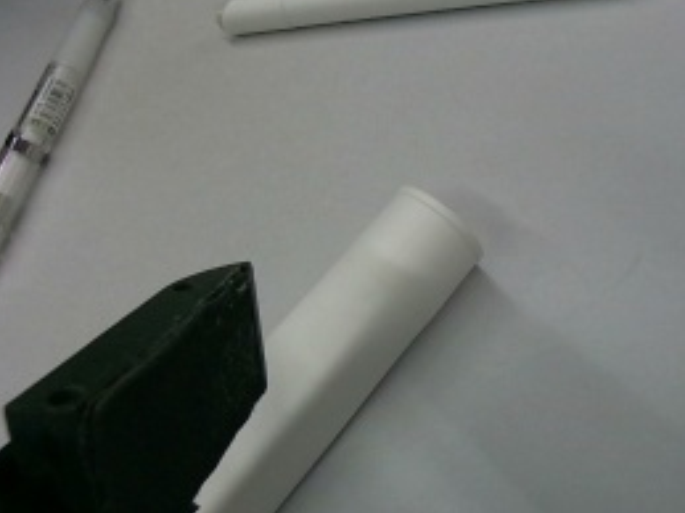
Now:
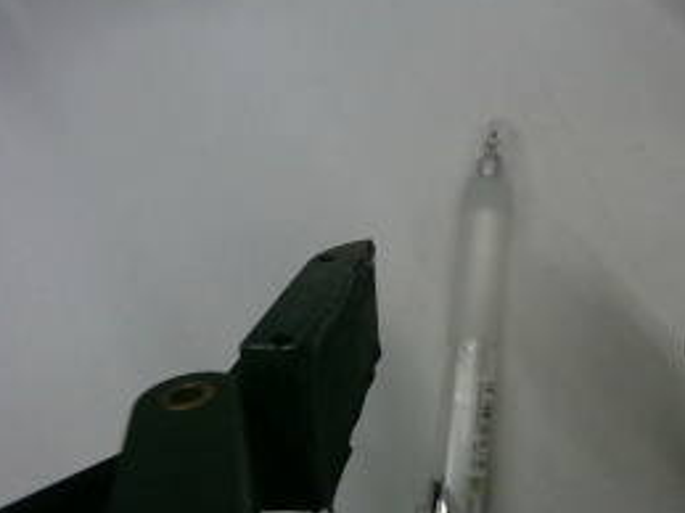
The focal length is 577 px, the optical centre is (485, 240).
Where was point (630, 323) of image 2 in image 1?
[164, 53]
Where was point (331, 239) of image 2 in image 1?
[14, 63]
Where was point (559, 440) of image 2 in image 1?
[108, 113]
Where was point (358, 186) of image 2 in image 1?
[37, 38]
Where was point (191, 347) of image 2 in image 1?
out of view
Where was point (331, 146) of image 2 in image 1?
[28, 26]
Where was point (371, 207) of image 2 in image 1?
[41, 44]
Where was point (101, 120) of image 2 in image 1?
out of view
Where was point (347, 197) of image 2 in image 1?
[29, 44]
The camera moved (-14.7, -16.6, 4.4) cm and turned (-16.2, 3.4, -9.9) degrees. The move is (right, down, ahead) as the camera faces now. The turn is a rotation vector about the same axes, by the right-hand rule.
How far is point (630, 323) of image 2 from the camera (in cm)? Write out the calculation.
In image 1: (164, 53)
Lens distortion: small
Without the rotation = (164, 53) rotated by (16.2, -3.4, 9.9) degrees = (119, -235)
Parallax in y = -235 - 323 = -558 px
Pixels from centre = -235 - 240 = -475 px
Depth = (focal length · move down - pixels from centre · move ahead) / parallax = (577 · (-16.6) - (-475) · 4.4) / (-558) = (-9578.2 - (-2090)) / (-558) = -7488.2 / (-558) = 13.4 cm
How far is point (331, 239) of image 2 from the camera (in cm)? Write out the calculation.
In image 1: (14, 63)
Lens distortion: small
Without the rotation = (14, 63) rotated by (16.2, -3.4, 9.9) degrees = (-74, -263)
Parallax in y = -263 - 239 = -502 px
Pixels from centre = -263 - 240 = -503 px
Depth = (focal length · move down - pixels from centre · move ahead) / parallax = (577 · (-16.6) - (-503) · 4.4) / (-502) = (-9578.2 - (-2213.2)) / (-502) = -7365 / (-502) = 14.7 cm
